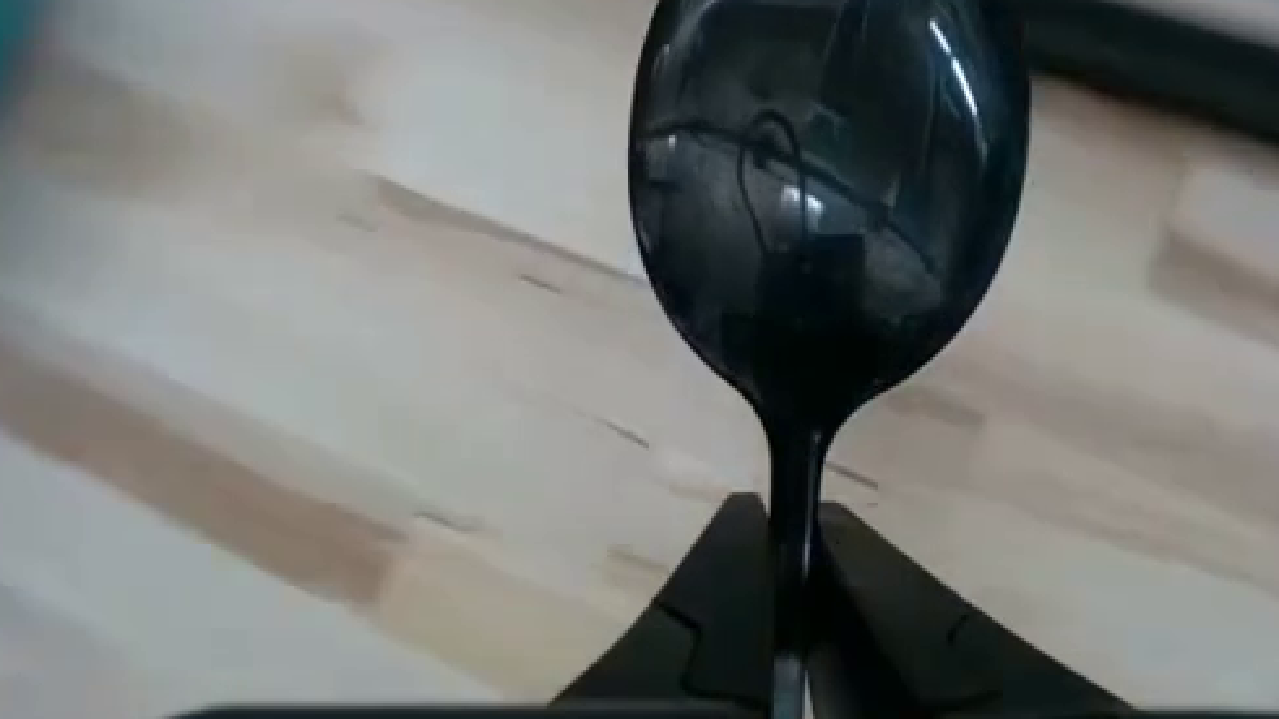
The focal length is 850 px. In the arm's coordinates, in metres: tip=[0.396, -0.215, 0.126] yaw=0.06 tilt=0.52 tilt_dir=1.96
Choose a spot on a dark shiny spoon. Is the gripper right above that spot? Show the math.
Dark shiny spoon: at (829, 115)
Spot straight below the gripper: (836, 517)
Gap right in the image ≈ 0.007 m
Gap up in the image ≈ 0.043 m
Image right, in the arm's axes = (cos(yaw), sin(yaw)) = (cos(0.06), sin(0.06)) = (0.998, 0.060)
Image up, in the arm's axes = (-sin(yaw), cos(yaw)) = (-0.060, 0.998)
Move = gap right × image right + gap up × image up = 0.007 × (0.998, 0.060) + 0.043 × (-0.060, 0.998) = (0.004, 0.043) m
Target = tip + move = (0.396, -0.215) + (0.004, 0.043) = (0.400, -0.172) m
Length of the move = √(0.004² + 0.043²) = 0.043 m
Lined up (within 0.02 m)? 0.043 ≥ 0.02, so no
